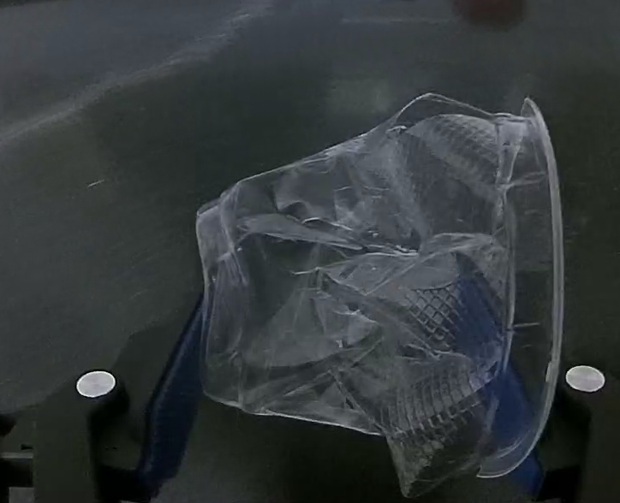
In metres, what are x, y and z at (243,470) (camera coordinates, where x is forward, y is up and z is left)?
(0.220, -0.099, 0.030)

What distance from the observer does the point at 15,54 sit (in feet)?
1.177

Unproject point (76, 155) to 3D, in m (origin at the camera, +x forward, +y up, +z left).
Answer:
(0.305, 0.055, 0.147)

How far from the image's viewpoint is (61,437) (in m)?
0.071

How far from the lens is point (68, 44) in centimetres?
35.7

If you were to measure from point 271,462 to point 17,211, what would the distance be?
209 mm

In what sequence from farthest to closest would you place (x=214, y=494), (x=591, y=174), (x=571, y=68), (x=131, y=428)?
1. (x=571, y=68)
2. (x=591, y=174)
3. (x=214, y=494)
4. (x=131, y=428)

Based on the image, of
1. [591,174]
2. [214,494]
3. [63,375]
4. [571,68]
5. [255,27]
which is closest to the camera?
[214,494]

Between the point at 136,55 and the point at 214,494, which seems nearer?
the point at 214,494

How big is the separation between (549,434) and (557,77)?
299mm

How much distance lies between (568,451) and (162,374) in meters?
0.068

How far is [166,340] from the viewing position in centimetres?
9.7

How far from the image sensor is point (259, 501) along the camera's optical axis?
0.214 m

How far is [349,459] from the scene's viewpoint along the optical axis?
0.220m

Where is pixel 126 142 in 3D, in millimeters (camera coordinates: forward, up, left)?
(307, 64, 114)

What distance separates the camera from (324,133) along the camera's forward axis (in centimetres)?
29.8

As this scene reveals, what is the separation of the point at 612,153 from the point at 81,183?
0.321 meters

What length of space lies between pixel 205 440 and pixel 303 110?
0.194m

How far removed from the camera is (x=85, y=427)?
0.074 m

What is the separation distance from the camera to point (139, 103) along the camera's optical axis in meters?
0.320

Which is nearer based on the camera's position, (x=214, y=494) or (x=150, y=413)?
(x=150, y=413)

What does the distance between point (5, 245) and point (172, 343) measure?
240mm

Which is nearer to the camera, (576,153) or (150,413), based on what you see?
(150,413)
